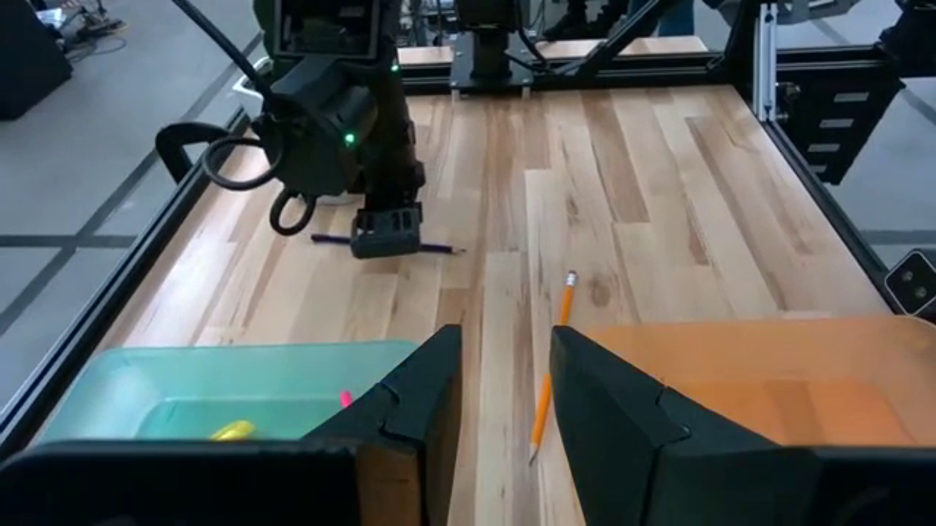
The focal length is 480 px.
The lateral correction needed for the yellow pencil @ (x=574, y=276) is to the right.
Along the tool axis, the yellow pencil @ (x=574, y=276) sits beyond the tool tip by 333 mm.
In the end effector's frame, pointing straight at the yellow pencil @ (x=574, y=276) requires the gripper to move down.
